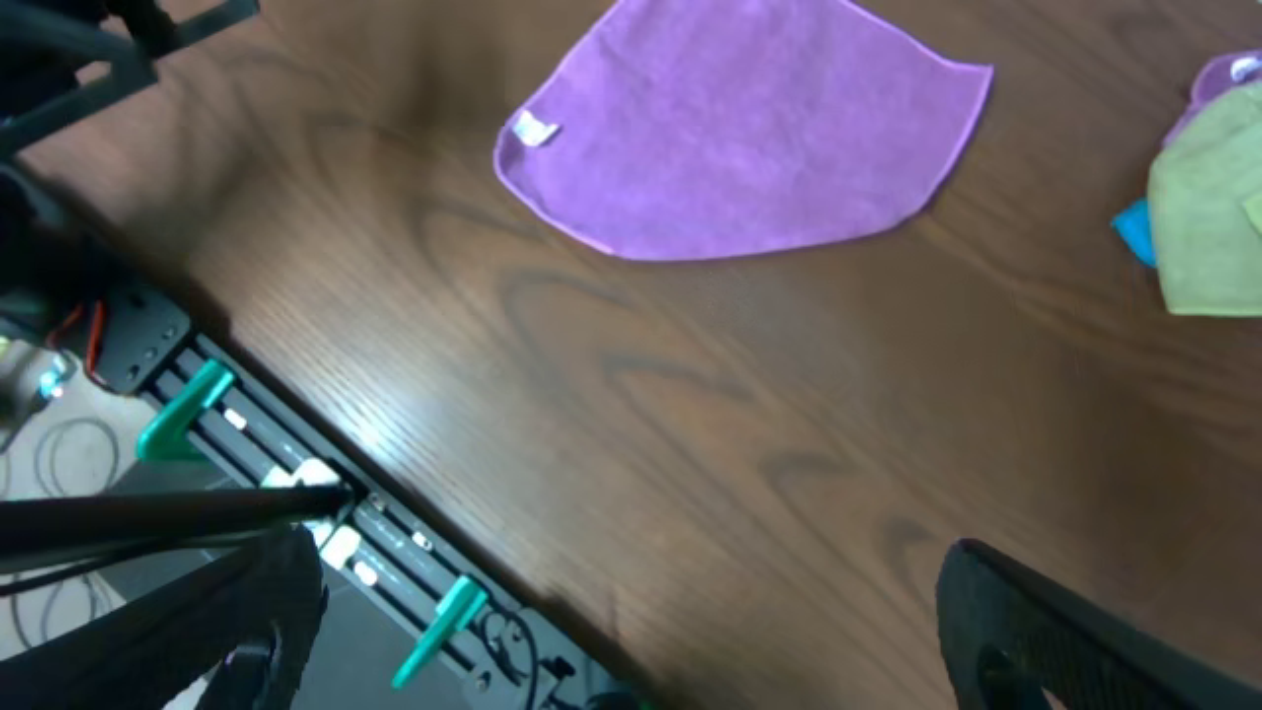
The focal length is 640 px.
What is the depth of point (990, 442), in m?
0.46
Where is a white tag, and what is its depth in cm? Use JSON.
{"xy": [533, 131], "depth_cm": 49.8}
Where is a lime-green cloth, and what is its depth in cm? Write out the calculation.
Location: (1207, 170)
Endpoints: (1204, 111), (1204, 314)
Size in pixels = 314 - 111 = 203 px
Actual size ~ 15.1 cm
Depth = focal length * actual size / size in pixels = 640 * 15.1 / 203 = 47.6 cm
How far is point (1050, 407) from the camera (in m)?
0.46
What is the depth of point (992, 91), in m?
0.51
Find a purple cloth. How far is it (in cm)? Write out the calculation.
Location: (760, 121)
Endpoints: (503, 130), (971, 130)
Size in pixels = 971 - 503 = 468 px
Actual size ~ 36.7 cm
Depth = focal length * actual size / size in pixels = 640 * 36.7 / 468 = 50.2 cm
